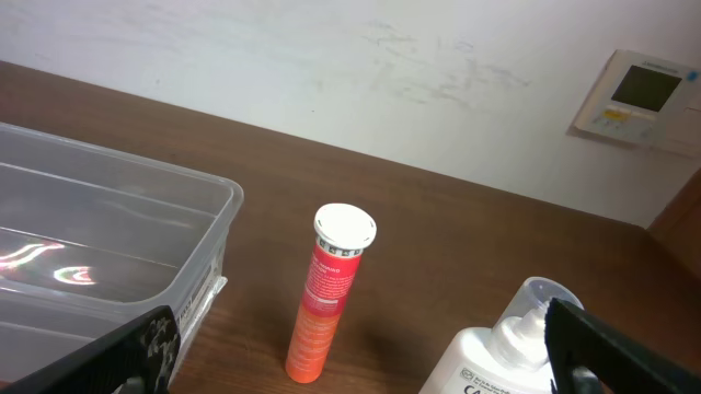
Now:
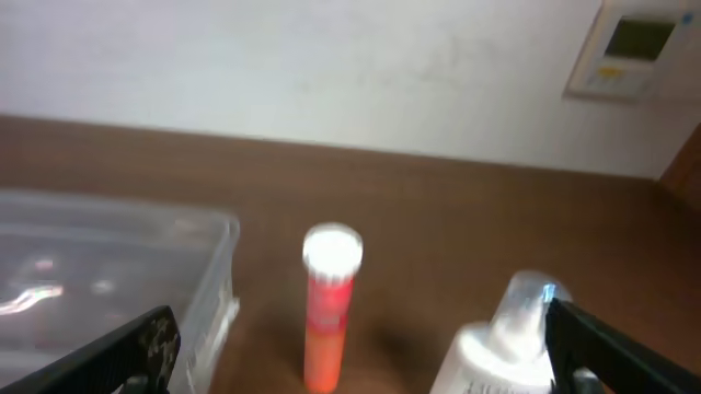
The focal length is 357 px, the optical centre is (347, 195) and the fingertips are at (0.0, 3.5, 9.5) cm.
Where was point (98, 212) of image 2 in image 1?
[96, 157]
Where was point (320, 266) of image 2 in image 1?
[331, 236]
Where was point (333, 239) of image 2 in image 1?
[348, 212]
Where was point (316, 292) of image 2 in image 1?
[320, 265]
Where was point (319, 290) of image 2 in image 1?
[325, 263]
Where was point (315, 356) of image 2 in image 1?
[305, 338]
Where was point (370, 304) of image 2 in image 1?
[361, 304]
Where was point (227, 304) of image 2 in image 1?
[215, 276]
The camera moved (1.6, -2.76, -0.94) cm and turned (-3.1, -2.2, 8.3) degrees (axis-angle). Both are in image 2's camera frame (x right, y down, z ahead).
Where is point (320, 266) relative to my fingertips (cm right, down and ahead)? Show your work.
Same point in image 1: (331, 236)
Lens distortion: small
With the camera's turn undone = (331, 236) rotated by (3.1, 2.2, -8.3) degrees = (349, 217)
Shift in y = 217 - 266 = -49 px
Pixels from centre = 217 - 195 = 22 px
Depth = (focal length * move down - pixels from centre * move ahead) / shift = (357 * (-2.76) - 22 * (-0.94)) / (-49) = (-985.32 - (-20.68)) / (-49) = -964.64 / (-49) = 19.7 cm
Right of the camera = (x - centre x) * depth / focal length = (320 - 347) * 19.7 / 357 = -1.5 cm
Down from the camera = (y - centre y) * depth / focal length = (266 - 195) * 19.7 / 357 = 3.9 cm
From the fingertips = (right, down, depth) - fingertips = (-1.5, 3.9, 19.7) - (0.0, 3.5, 9.5) = (-1.5, 0.4, 10.2) cm
Between the fingers? no
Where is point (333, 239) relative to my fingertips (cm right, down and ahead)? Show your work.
Same point in image 1: (348, 212)
Lens distortion: small
With the camera's turn undone = (348, 212) rotated by (3.1, 2.2, -8.3) degrees = (363, 191)
Shift in y = 191 - 239 = -48 px
Pixels from centre = 191 - 195 = -4 px
Depth = (focal length * move down - pixels from centre * move ahead) / shift = (357 * (-2.76) - (-4) * (-0.94)) / (-48) = (-985.32 - 3.76) / (-48) = -989.08 / (-48) = 20.6 cm
Right of the camera = (x - centre x) * depth / focal length = (333 - 347) * 20.6 / 357 = -0.8 cm
Down from the camera = (y - centre y) * depth / focal length = (239 - 195) * 20.6 / 357 = 2.5 cm
From the fingertips = (right, down, depth) - fingertips = (-0.8, 2.5, 20.6) - (0.0, 3.5, 9.5) = (-0.8, -1.0, 11.1) cm
Between the fingers? no
